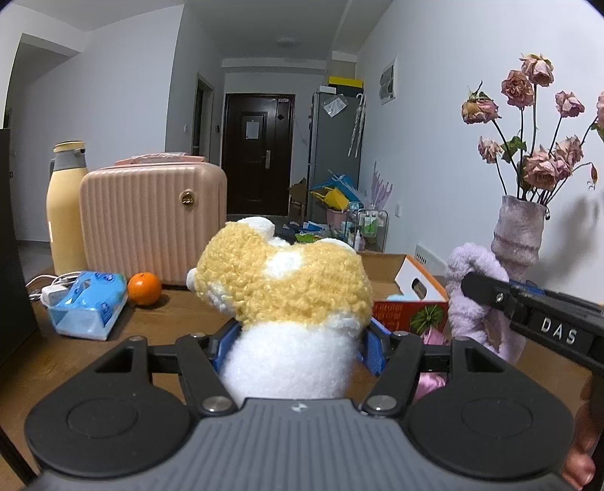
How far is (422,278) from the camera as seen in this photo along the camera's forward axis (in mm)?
504

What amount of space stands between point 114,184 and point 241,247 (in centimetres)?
44.8

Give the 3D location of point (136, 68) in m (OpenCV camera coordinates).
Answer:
(-1.669, -1.864, 2.051)

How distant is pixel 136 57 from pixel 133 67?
0.11 meters

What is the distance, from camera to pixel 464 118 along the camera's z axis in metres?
0.38

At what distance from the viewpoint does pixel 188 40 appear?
7.537 feet

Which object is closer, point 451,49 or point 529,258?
point 529,258

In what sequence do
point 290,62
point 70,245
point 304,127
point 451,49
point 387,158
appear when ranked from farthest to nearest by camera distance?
point 304,127, point 290,62, point 387,158, point 451,49, point 70,245

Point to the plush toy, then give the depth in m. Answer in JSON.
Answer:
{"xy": [287, 287], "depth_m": 0.119}

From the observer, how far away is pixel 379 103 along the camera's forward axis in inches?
89.26

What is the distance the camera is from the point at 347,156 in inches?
116.43

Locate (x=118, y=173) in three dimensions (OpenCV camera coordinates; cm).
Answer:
(-33.9, -14.7, 43.1)

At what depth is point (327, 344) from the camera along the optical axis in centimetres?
10.6

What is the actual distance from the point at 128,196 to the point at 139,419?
1.664 feet

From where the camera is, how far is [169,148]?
8.169 feet

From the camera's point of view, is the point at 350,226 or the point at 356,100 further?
the point at 356,100

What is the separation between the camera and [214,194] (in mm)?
484

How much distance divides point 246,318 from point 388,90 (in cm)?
236.9
